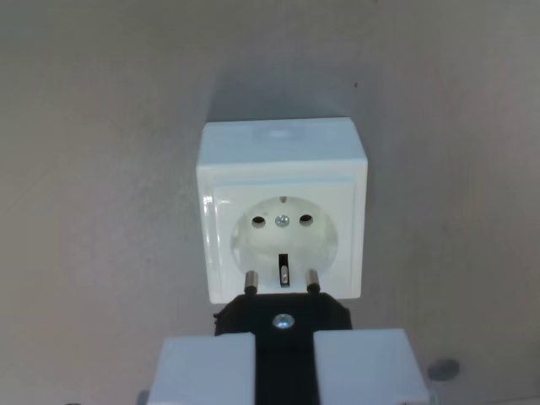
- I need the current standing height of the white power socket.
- 2.0 inches
